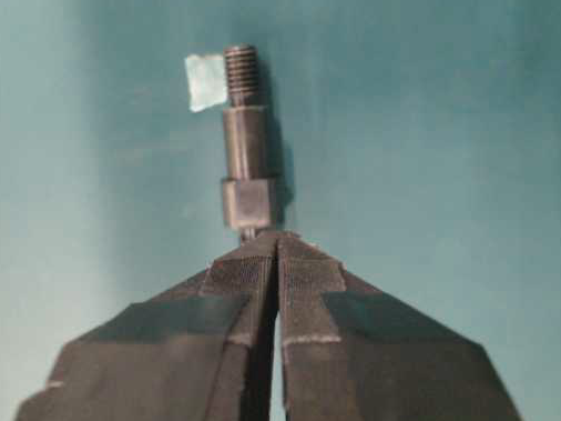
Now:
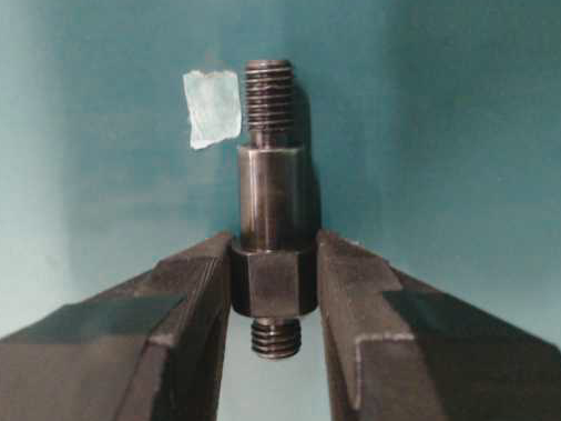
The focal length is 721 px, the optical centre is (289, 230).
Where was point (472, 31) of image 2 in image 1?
[386, 24]
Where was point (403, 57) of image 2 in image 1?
[338, 43]
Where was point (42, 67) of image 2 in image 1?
[86, 55]
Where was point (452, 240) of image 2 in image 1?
[381, 176]
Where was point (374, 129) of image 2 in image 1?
[320, 95]
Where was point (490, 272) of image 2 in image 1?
[409, 199]
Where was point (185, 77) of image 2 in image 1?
[187, 60]
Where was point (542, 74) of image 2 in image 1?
[437, 54]
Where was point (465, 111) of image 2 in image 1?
[384, 81]
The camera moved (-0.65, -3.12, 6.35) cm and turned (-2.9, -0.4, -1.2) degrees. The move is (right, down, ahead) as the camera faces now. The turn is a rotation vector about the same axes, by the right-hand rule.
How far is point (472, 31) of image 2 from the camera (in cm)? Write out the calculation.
Same point in image 1: (386, 24)
Lens distortion: small
With the camera's turn undone = (386, 24) rotated by (2.9, 0.4, 1.2) degrees = (397, -14)
Shift in x = 397 - 472 = -75 px
Pixels from centre = 397 - 289 = 108 px
Depth = (focal length × move right - pixels from centre × move ahead) / shift = (721 × (-0.65) - 108 × 6.35) / (-75) = (-468.65 - 685.8) / (-75) = -1154.45 / (-75) = 15.4 cm
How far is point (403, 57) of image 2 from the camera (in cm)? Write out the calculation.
Same point in image 1: (338, 43)
Lens distortion: small
With the camera's turn undone = (338, 43) rotated by (2.9, 0.4, 1.2) degrees = (348, 5)
Shift in x = 348 - 403 = -55 px
Pixels from centre = 348 - 289 = 59 px
Depth = (focal length × move right - pixels from centre × move ahead) / shift = (721 × (-0.65) - 59 × 6.35) / (-55) = (-468.65 - 374.65) / (-55) = -843.3 / (-55) = 15.3 cm
